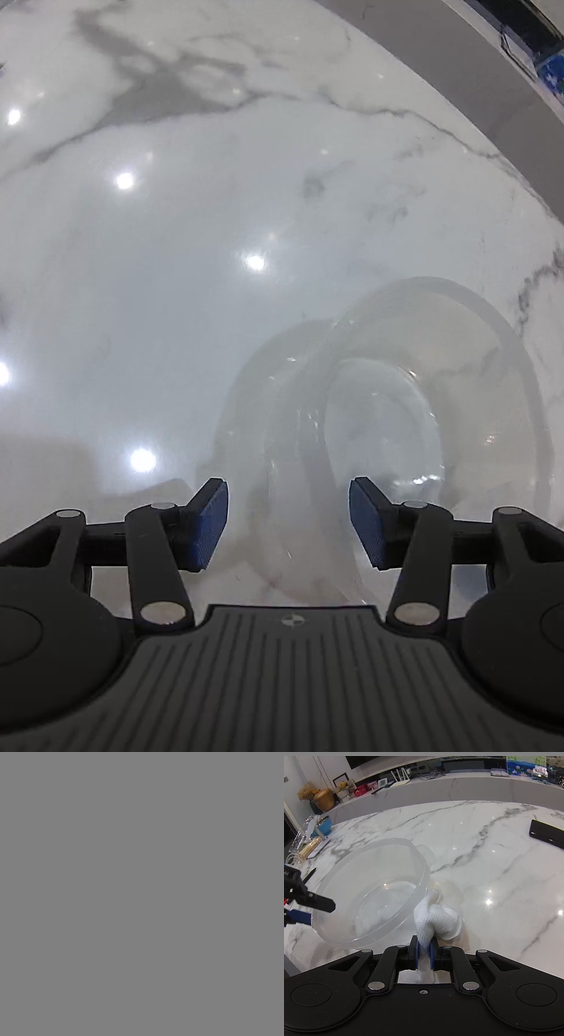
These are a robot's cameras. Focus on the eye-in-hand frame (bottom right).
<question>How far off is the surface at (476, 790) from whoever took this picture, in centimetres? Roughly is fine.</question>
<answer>approx. 110 cm</answer>
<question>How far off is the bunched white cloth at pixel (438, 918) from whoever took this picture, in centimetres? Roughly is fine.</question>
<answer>approx. 12 cm</answer>
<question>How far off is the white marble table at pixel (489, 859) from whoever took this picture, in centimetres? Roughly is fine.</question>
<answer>approx. 25 cm</answer>
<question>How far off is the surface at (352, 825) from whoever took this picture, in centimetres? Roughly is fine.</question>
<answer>approx. 56 cm</answer>
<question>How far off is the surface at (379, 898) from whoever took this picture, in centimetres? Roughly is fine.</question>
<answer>approx. 23 cm</answer>
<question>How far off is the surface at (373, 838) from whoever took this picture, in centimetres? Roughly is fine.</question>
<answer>approx. 41 cm</answer>
